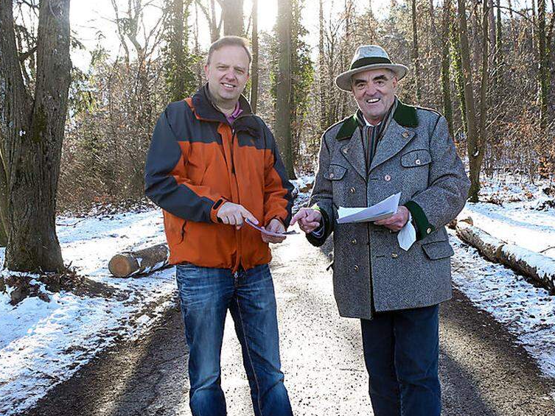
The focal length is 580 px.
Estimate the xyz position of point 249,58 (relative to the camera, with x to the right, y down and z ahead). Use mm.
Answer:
(-137, -733, 2819)

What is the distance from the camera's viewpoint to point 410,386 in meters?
2.72

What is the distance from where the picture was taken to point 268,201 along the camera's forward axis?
115 inches

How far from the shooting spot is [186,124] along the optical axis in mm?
2707

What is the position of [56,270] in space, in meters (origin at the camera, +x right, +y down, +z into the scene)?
(-2.65, 0.75, 6.95)

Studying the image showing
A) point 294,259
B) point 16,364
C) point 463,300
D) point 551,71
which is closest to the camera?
point 16,364

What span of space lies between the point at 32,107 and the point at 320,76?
26.8 meters

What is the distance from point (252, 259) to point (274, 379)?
1.91 ft

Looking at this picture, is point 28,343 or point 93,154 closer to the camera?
point 28,343

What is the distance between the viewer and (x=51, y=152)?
690 centimetres

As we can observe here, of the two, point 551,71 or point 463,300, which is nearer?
point 463,300

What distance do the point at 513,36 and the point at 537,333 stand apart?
22.3m

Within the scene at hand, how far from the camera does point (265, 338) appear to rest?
2.80 meters

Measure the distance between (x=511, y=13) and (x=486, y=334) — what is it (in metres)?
19.3

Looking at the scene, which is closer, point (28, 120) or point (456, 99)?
point (28, 120)

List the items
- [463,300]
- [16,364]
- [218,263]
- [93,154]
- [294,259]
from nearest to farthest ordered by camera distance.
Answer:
[218,263]
[16,364]
[463,300]
[294,259]
[93,154]

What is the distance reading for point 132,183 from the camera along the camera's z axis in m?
19.2

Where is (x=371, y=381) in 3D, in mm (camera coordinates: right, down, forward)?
(479, 878, 2952)

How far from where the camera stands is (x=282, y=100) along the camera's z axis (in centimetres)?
1769

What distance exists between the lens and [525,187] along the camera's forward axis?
18.1m

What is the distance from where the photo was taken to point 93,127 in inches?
757

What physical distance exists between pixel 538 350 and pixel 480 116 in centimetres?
1219

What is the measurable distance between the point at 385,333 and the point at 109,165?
17.4 meters
